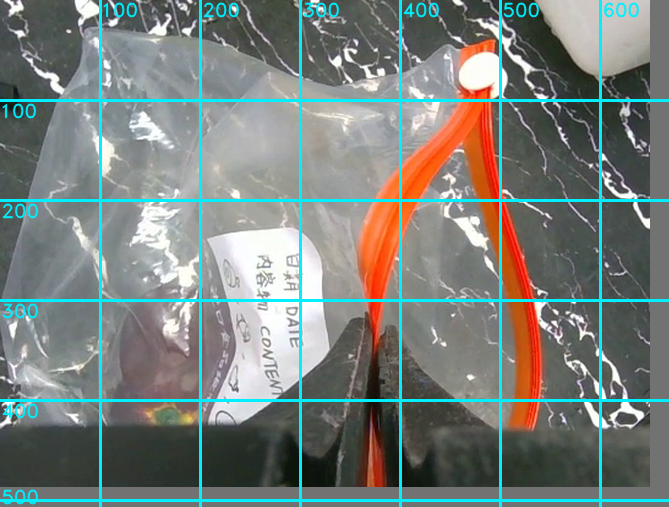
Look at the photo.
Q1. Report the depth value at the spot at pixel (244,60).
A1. 38.5cm

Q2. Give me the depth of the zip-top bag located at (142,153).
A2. 34.9cm

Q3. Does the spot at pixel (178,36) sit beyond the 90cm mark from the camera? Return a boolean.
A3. false

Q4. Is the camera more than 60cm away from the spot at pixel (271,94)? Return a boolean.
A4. false

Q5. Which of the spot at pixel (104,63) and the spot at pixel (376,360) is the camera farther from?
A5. the spot at pixel (104,63)

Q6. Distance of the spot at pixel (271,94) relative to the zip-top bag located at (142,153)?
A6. 9.6cm

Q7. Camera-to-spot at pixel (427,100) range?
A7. 39.9cm

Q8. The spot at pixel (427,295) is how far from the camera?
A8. 35.4cm

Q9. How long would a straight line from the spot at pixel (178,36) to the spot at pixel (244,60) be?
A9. 4.7cm

